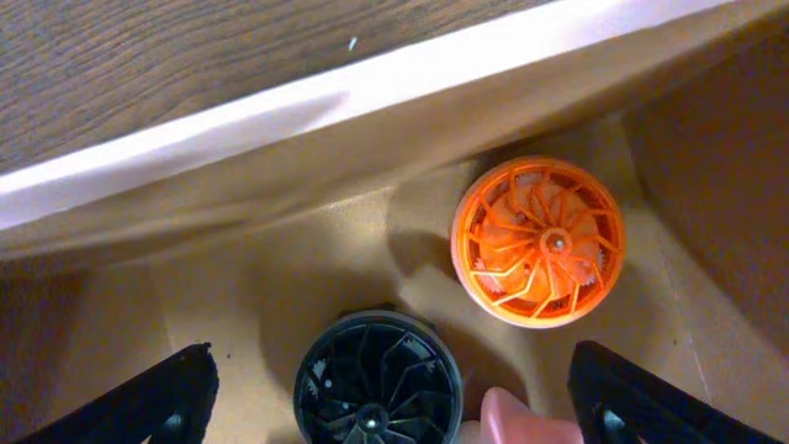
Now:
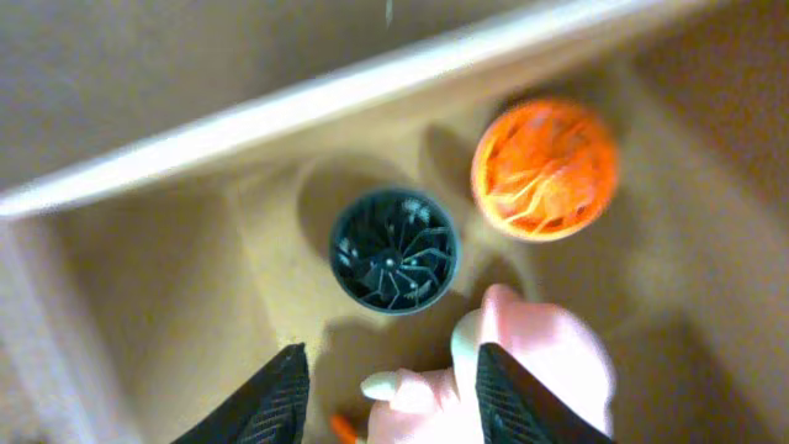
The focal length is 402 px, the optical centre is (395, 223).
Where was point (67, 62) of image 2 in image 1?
out of view
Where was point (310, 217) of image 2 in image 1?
[252, 298]
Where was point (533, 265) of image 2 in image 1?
[530, 357]
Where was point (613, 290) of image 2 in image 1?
hidden
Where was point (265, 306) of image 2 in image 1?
hidden
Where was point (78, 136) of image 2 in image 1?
out of view
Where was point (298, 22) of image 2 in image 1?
[248, 71]
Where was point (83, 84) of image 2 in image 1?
out of view
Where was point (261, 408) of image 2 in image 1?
on the gripper
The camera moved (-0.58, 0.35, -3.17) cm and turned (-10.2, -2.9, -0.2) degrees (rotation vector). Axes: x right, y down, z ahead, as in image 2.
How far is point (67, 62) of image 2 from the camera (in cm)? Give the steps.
In image 1: out of view, so can't triangulate
Estimated depth ~ 18.4 cm
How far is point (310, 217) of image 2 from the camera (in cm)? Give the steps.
In image 1: (252, 298)
Lens distortion: small
Corrected for the turn = (252, 298) rotated by (10.2, 2.9, 0.2) degrees = (277, 225)
Shift in x = 277 - 310 = -33 px
Pixels from centre = 277 - 395 = -118 px
Depth = (focal length * move right - pixels from centre * move ahead) / shift = (402 * (-0.58) - (-118) * (-3.17)) / (-33) = (-233.16 - 374.06) / (-33) = -607.22 / (-33) = 18.4 cm
